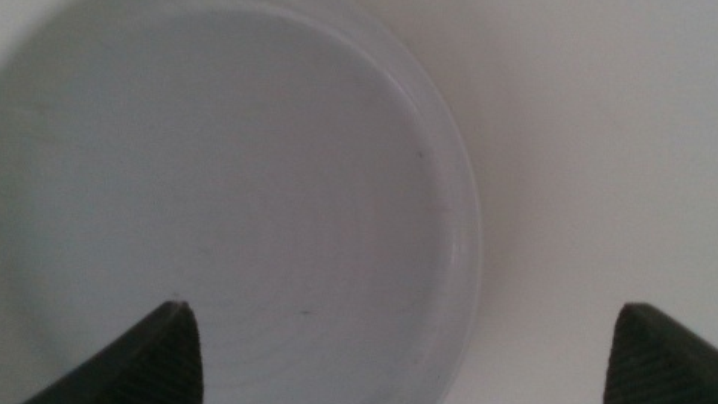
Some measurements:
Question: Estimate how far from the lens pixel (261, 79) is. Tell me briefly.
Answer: About 9.2 inches.

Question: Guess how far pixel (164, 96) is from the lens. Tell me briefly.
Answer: I'd estimate 9.5 inches.

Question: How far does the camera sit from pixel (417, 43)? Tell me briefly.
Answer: 8.9 inches.

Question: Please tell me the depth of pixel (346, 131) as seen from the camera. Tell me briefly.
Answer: The depth is 9.0 inches.

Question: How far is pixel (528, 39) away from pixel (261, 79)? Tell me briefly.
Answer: I'd say 3.6 inches.

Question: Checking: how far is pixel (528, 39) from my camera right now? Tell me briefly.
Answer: Its depth is about 8.6 inches.

